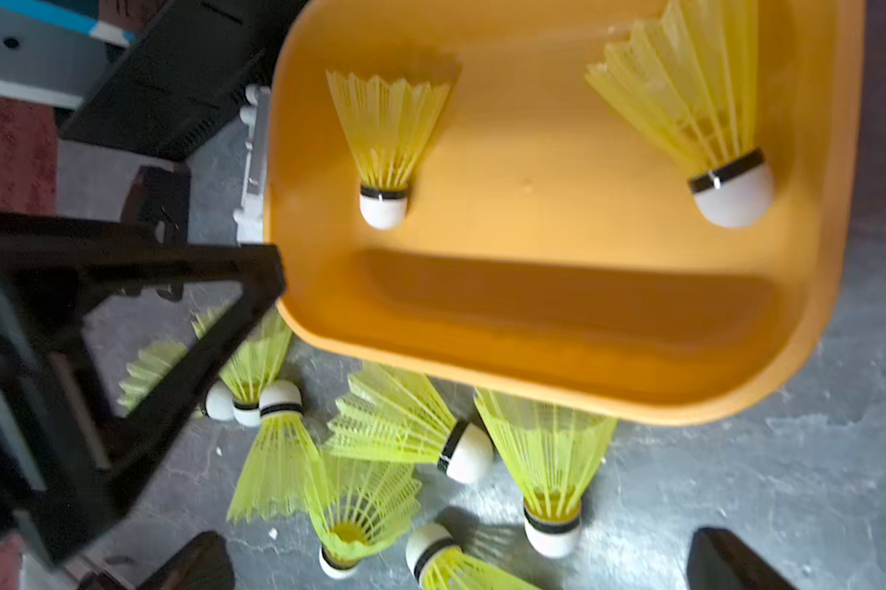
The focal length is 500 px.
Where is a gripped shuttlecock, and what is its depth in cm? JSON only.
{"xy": [390, 113], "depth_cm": 24.5}
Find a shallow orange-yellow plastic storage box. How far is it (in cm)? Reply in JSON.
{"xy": [557, 281], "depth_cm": 24.2}
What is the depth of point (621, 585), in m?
0.23
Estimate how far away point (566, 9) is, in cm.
22.3
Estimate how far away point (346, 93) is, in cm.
24.7
